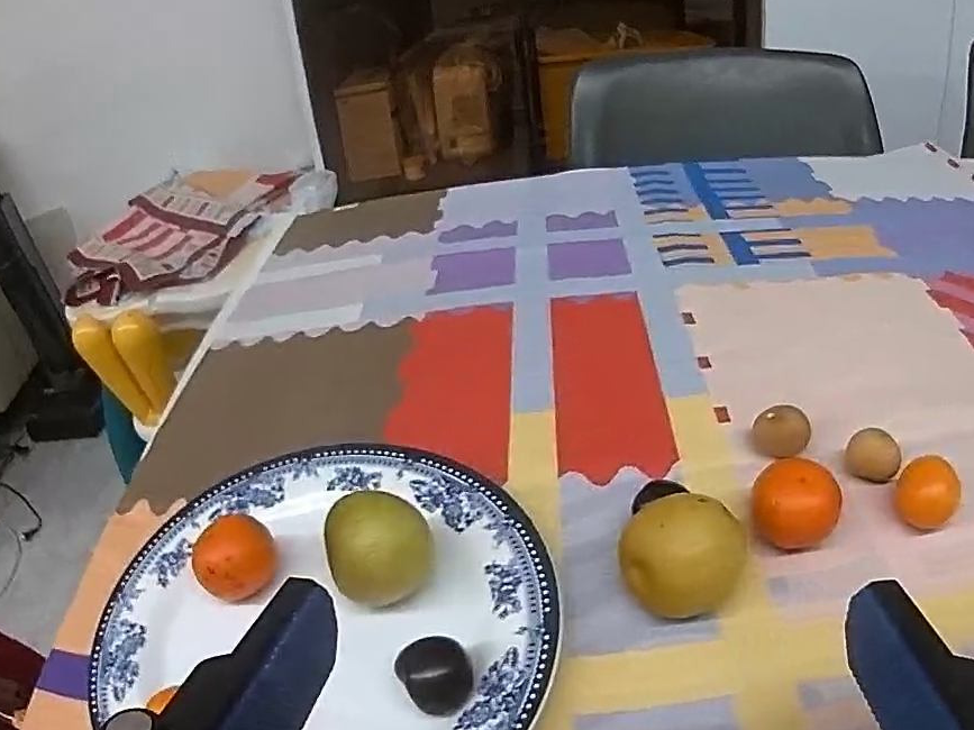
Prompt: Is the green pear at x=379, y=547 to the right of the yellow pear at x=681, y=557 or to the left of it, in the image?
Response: Left.

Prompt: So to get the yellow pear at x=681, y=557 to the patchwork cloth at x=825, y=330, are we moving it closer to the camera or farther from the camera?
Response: Farther.

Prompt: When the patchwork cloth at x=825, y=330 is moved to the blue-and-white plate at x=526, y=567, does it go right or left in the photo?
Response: Left.

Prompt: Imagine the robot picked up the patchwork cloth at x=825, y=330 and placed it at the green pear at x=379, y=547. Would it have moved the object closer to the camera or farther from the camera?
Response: Closer.

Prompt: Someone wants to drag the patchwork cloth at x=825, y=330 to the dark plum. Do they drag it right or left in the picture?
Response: Left.

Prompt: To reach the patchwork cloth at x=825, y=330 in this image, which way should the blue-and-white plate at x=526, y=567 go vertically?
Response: Up.

